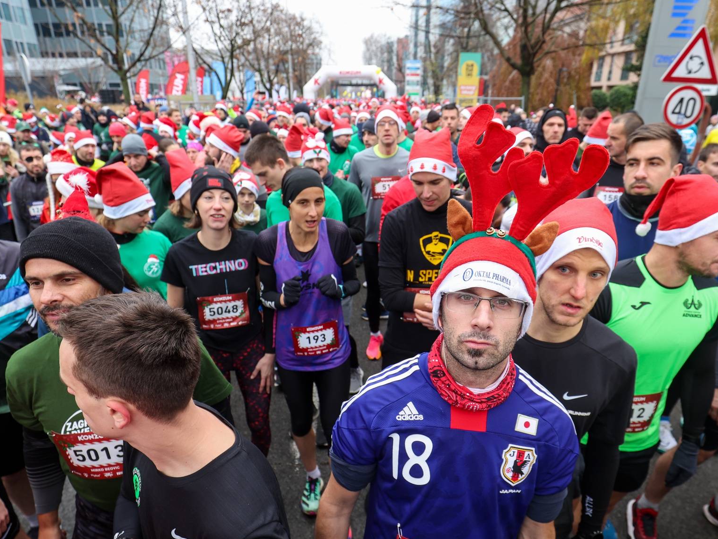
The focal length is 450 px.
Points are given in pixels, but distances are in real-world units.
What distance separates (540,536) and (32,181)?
6.63m

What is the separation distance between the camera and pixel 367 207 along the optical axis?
5.95 meters

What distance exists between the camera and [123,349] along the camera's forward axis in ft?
4.45

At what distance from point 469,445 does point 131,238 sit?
9.90ft

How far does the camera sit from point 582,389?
2.01m

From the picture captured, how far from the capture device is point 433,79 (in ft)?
138

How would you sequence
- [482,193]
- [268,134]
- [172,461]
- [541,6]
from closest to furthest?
[172,461] → [482,193] → [268,134] → [541,6]

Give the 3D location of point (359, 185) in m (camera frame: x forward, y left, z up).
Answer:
(6.25, 0.00, 1.14)

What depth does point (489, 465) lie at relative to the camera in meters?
1.58

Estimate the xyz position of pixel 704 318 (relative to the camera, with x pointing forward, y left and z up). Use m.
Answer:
(2.40, -1.78, -0.25)

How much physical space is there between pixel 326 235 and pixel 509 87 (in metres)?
31.0

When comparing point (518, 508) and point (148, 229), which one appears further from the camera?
point (148, 229)

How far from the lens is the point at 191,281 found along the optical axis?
10.1 ft

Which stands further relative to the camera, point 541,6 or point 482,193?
point 541,6

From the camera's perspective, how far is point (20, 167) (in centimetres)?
724

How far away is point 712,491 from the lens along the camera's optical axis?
11.3 feet

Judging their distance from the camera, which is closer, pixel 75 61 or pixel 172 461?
pixel 172 461

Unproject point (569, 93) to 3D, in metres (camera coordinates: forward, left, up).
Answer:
(28.31, -12.78, 10.66)

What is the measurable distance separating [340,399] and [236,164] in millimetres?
3921

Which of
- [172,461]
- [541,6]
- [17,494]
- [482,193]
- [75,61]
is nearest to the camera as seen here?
[172,461]

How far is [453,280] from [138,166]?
5.52m

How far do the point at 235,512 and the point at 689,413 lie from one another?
8.39ft

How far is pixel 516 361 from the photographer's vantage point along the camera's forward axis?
6.92 feet
